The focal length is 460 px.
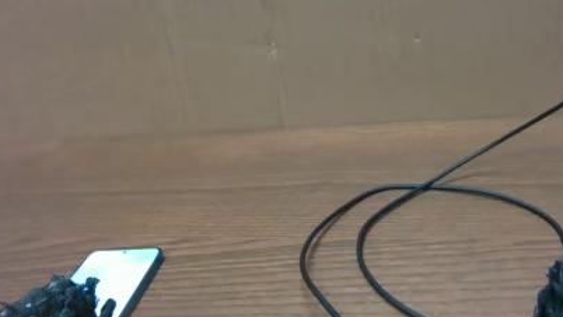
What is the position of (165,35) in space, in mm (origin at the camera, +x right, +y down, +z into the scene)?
(-161, -173, 645)

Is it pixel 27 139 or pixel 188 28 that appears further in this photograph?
pixel 27 139

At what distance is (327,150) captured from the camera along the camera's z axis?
0.579 metres

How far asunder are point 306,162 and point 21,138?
52.0 centimetres

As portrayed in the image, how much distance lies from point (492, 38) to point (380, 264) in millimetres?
339

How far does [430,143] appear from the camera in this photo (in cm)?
54.7

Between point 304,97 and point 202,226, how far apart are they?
0.825ft

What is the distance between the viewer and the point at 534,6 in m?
0.512

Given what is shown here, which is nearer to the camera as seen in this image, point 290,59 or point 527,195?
point 527,195

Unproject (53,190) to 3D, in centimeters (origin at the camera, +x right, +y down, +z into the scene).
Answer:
(-29.1, 4.0, 61.1)

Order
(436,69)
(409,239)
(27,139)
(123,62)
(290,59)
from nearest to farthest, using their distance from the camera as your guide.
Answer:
(409,239)
(436,69)
(290,59)
(123,62)
(27,139)

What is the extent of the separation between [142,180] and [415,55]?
0.385 m

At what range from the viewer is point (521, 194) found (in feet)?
1.398

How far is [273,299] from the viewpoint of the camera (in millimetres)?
364

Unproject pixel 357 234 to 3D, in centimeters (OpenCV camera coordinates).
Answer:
(7.1, 7.0, 41.6)

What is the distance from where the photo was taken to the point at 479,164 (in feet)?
1.595

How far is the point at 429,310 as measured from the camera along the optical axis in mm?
325

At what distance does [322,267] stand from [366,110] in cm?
29.7

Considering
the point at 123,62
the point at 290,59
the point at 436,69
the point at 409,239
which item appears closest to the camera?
the point at 409,239

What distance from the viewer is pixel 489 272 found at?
346 millimetres

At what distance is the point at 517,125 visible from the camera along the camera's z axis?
21.67 inches

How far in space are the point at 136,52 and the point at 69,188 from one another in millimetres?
211

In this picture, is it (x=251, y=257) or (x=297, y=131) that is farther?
(x=297, y=131)
